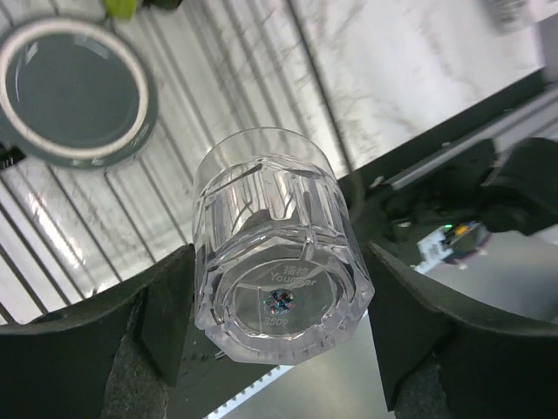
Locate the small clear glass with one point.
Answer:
(279, 254)

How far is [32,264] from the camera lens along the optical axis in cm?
27.5

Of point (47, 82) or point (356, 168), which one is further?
point (356, 168)

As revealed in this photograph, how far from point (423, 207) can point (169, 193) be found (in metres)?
0.293

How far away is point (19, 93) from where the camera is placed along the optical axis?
0.564 feet

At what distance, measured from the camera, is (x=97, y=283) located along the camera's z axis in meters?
0.296

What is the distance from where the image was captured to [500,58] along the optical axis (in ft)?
1.503

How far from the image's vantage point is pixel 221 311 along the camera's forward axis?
120mm

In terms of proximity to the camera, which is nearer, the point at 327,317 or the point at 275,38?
the point at 327,317

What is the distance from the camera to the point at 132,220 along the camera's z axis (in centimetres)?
30.1

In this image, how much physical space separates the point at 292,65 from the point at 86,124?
22.0cm

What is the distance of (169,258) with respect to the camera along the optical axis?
0.411ft

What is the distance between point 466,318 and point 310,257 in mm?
54

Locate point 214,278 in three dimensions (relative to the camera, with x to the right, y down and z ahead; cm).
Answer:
(-2.4, 2.3, 11.6)

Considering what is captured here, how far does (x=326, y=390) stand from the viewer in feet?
1.316

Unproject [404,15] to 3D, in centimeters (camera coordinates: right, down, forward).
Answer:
(13.9, -22.5, 39.0)

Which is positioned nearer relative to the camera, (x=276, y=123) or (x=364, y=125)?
(x=276, y=123)

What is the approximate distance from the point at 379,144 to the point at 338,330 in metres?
0.308
